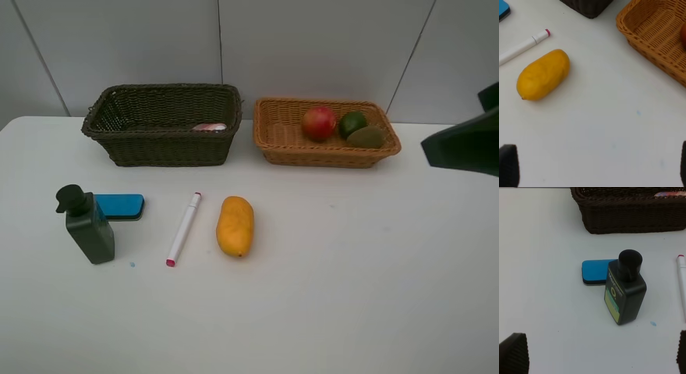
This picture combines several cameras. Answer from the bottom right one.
depth to the pump bottle at pixel 625,290: 32.2 cm.
camera depth of the marker at pixel 684,288: 43.4 cm.
d(the marker at pixel 684,288, the pump bottle at pixel 625,290): 16.7 cm.
farther from camera (point 545,291 vs point 660,236): Point 660,236.
point 555,261 camera depth: 47.5 cm.
closer one (point 606,228, point 568,198): Point 606,228.
